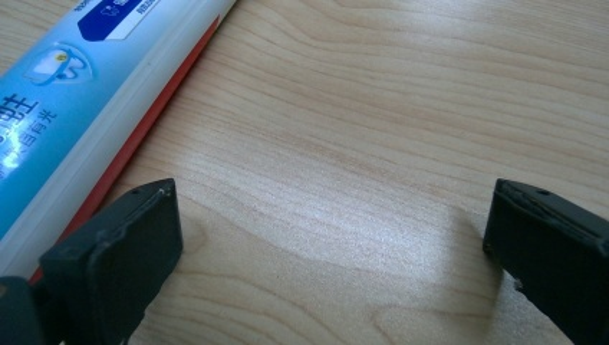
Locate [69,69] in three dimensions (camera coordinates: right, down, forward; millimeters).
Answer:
(-65, -29, 87)

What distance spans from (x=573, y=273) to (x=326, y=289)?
0.06 meters

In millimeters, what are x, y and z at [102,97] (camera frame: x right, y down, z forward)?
(-58, -22, 90)

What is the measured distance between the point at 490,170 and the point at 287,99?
7.8 cm

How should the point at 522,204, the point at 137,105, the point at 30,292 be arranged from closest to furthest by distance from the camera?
1. the point at 30,292
2. the point at 522,204
3. the point at 137,105

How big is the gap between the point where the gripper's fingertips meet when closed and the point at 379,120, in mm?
33

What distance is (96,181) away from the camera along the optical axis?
0.09 meters

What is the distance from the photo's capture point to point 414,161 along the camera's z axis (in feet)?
0.36

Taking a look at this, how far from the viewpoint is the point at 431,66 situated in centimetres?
12.9

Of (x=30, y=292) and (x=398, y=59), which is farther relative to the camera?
(x=398, y=59)

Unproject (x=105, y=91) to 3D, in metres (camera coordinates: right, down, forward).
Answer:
(-0.058, -0.024, 0.090)

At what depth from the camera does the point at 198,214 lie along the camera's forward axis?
0.337 ft

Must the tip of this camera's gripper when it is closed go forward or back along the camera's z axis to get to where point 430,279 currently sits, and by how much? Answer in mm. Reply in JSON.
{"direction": "back", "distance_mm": 19}

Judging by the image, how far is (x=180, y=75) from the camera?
116mm

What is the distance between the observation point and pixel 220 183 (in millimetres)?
108

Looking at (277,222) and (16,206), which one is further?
(277,222)

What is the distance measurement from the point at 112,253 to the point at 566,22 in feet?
0.63

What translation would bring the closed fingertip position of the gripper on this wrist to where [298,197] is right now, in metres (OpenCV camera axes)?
(-0.011, 0.002, -0.007)

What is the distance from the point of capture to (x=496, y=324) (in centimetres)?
8.8

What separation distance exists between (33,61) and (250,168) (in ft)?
0.22

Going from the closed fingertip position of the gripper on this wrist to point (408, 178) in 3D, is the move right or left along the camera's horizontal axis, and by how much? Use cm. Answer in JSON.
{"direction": "right", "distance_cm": 2.7}

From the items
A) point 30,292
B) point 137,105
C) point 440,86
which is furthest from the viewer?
point 440,86

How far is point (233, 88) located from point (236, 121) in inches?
0.63

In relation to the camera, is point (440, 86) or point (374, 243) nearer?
point (374, 243)

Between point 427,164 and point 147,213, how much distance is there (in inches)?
3.50

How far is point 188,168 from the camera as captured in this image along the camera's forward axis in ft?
0.36

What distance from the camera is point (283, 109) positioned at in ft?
0.39
